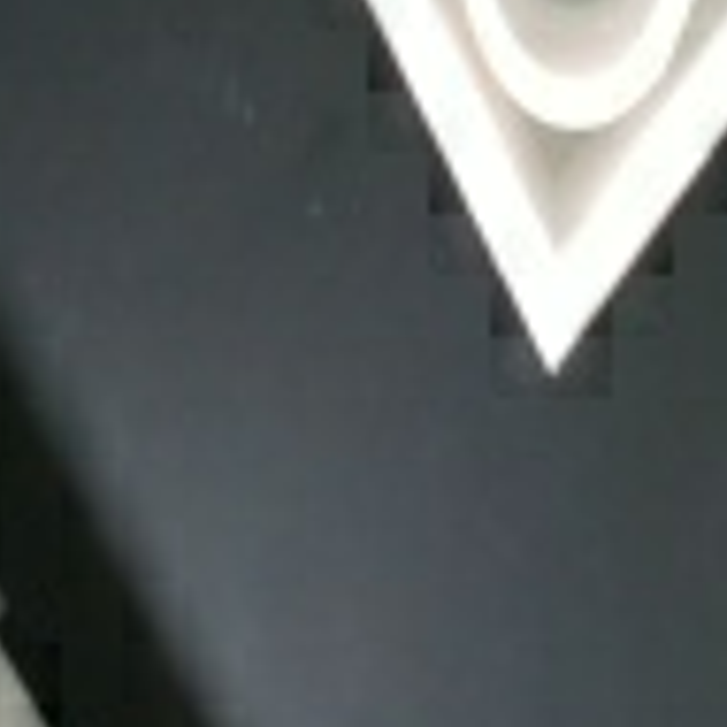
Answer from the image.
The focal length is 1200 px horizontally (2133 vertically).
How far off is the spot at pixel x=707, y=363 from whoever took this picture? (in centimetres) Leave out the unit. 18.6
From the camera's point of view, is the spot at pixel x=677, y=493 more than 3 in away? Yep.
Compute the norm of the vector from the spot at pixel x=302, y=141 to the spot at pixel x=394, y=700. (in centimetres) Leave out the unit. 5.4
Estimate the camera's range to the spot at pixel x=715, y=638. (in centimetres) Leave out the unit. 19.3
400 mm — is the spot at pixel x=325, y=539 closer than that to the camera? Yep.
